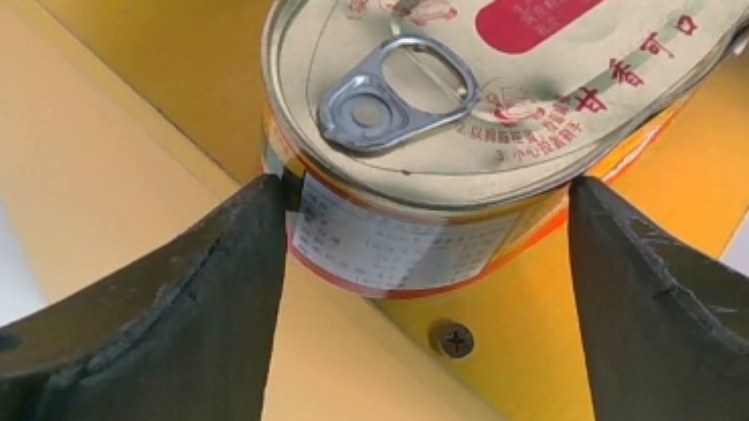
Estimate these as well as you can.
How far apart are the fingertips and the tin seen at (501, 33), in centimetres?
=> roughly 3.5 centimetres
